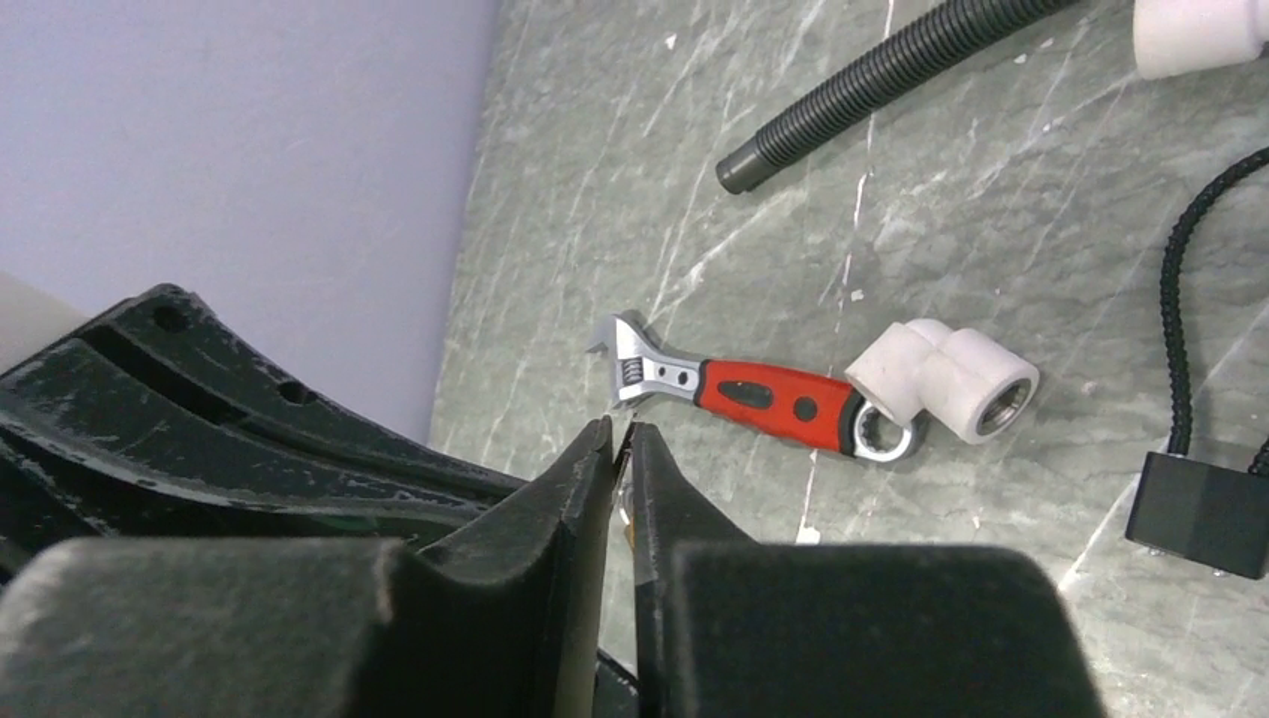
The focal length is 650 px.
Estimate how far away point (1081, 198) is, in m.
0.253
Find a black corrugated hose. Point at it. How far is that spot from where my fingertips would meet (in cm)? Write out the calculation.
Where the fingertips would meet: at (621, 437), depth ~ 14.9 cm
Black corrugated hose: at (883, 83), depth ~ 30.9 cm
Ahead = object depth - fingertip depth = 30.9 - 14.9 = 16.0 cm
Right of the fingertips ~ 12.0 cm
Down from the fingertips ~ -15.0 cm
Straight-line distance = sqrt(ahead**2 + right**2 + down**2) = sqrt(16.0**2 + 12.0**2 + (-15.0)**2) = 25.0 cm
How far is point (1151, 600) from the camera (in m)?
0.221
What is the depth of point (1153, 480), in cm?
20.9
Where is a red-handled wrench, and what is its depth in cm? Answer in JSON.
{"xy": [762, 397], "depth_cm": 34.3}
